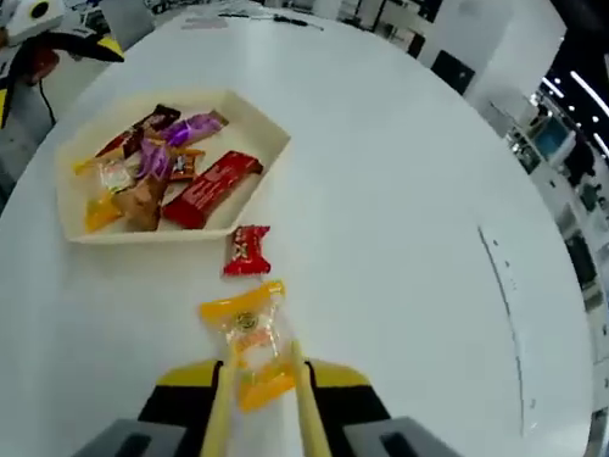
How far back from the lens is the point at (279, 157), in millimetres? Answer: 197 millimetres
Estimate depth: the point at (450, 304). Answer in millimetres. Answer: 207 millimetres
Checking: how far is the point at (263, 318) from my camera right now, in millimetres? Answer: 153 millimetres
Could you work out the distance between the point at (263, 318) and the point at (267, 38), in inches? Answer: 27.7 inches
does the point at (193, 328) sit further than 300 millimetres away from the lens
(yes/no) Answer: no
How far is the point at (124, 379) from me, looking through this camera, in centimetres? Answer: 10.6 centimetres
